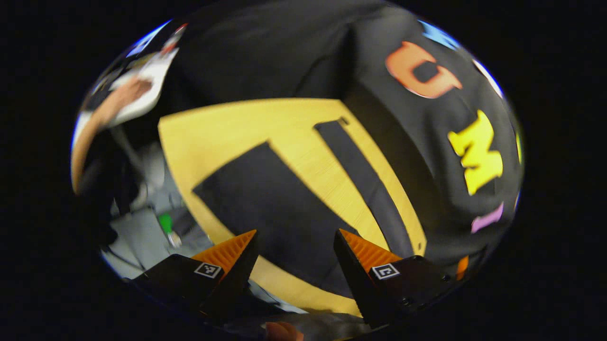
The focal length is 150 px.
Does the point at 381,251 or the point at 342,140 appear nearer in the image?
the point at 381,251

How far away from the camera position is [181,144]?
0.207 m

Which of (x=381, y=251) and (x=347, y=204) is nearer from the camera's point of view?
(x=381, y=251)

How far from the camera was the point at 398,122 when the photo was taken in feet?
1.676

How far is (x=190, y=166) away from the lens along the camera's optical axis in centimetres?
20.4

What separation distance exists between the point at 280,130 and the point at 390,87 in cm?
51.9

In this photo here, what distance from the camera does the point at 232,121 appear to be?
0.279 m

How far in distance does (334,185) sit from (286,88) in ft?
2.012

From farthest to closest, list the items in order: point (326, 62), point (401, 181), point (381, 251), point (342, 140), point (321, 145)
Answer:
1. point (401, 181)
2. point (326, 62)
3. point (342, 140)
4. point (321, 145)
5. point (381, 251)

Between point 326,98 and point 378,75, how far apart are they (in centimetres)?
30.7

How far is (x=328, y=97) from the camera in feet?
2.199

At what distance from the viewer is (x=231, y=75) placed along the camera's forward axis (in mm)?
474

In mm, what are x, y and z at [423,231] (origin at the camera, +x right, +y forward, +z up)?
(734, 634, -398)

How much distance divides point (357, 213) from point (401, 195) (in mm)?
378

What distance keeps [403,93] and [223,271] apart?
73.1 cm

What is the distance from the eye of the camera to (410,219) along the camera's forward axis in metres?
0.566

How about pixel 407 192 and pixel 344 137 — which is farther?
pixel 407 192

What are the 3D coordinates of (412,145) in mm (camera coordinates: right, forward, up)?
(472, 515, 138)

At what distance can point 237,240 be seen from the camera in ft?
0.371

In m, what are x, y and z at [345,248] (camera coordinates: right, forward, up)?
(0.036, 0.110, -0.071)

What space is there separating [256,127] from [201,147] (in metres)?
0.126

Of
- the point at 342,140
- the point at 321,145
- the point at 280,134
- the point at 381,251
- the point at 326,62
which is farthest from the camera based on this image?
the point at 326,62

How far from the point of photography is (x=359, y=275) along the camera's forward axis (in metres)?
0.072
